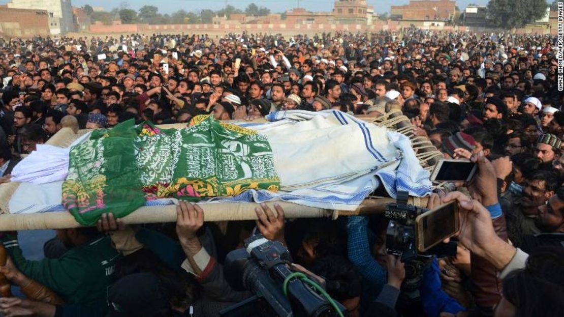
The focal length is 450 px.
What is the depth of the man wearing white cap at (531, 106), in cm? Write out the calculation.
Opposite edges: (522, 106), (542, 106)
True size ≈ 29.1 cm
Size in pixels = 542 - 522 = 20 px
Depth = focal length · true size / size in pixels = 450 · 29.1 / 20 = 654.8 cm
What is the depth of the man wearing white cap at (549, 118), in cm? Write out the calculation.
Opposite edges: (556, 108), (541, 128)
True size ≈ 33.1 cm
Size in pixels = √((556 - 541)² + (128 - 108)²) = 25 px
Depth = focal length · true size / size in pixels = 450 · 33.1 / 25 = 595.8 cm
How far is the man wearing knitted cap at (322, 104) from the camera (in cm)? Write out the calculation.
Opposite edges: (312, 104), (331, 104)
True size ≈ 26.8 cm
Size in pixels = 331 - 312 = 19 px
Depth = focal length · true size / size in pixels = 450 · 26.8 / 19 = 634.7 cm
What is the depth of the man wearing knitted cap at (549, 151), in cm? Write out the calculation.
Opposite edges: (549, 133), (549, 165)
True size ≈ 30.8 cm
Size in pixels = 165 - 133 = 32 px
Depth = focal length · true size / size in pixels = 450 · 30.8 / 32 = 433.1 cm
